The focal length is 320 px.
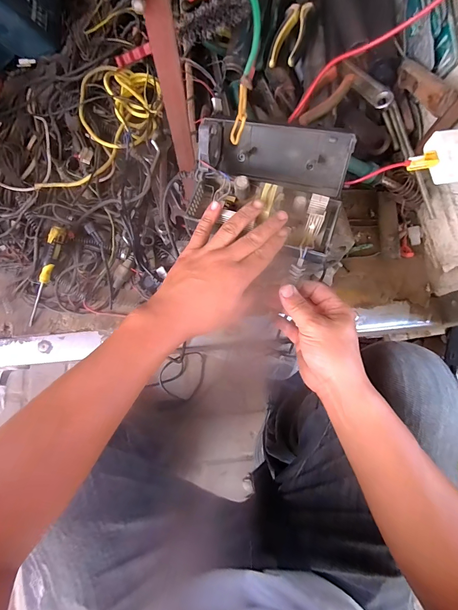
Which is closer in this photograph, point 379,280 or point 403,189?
point 403,189

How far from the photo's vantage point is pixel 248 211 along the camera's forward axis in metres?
0.325

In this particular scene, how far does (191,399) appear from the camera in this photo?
0.795m

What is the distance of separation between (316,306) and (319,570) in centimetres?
28.5

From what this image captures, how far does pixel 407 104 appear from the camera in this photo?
472 mm

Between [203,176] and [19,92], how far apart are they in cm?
48.3

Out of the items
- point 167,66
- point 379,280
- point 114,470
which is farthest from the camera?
point 379,280

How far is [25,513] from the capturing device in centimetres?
23.9

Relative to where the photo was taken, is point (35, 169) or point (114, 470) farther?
point (35, 169)

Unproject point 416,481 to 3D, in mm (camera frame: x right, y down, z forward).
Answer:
(164, 153, 294)

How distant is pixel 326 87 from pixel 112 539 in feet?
2.040

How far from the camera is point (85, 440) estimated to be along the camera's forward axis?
0.267 metres

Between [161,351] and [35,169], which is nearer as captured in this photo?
[161,351]

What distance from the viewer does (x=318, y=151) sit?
355 millimetres

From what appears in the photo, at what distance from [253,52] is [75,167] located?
0.439 meters

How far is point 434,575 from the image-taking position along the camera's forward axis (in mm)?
278

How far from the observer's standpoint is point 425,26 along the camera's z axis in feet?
1.374

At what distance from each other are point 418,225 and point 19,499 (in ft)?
2.031

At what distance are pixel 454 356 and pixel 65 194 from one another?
0.775m

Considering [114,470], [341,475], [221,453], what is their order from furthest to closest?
1. [221,453]
2. [341,475]
3. [114,470]

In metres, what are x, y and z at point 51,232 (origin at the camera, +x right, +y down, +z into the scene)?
(-0.282, -0.117, 0.487)

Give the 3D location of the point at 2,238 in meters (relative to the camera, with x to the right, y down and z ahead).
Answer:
(-0.398, -0.119, 0.536)

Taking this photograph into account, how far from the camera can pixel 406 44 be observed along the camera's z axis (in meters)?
0.459
